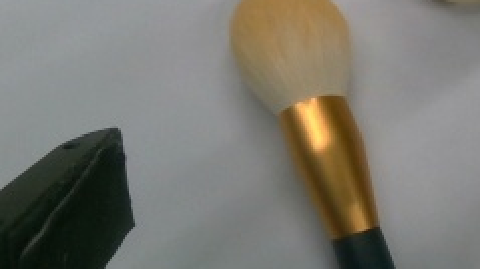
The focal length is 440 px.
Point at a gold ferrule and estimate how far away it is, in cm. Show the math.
Location: (318, 121)
Endpoints: (309, 101), (358, 232)
Apparent size = √((358 - 309)² + (232 - 101)²) = 140 px
Physical size ≈ 4.5 cm
Depth = focal length × physical size / apparent size = 440 × 4.5 / 140 = 14.1 cm
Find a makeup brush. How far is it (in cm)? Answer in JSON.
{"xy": [292, 47], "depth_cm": 14.4}
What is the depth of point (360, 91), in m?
0.175
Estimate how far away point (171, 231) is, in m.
0.155
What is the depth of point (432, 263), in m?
0.154
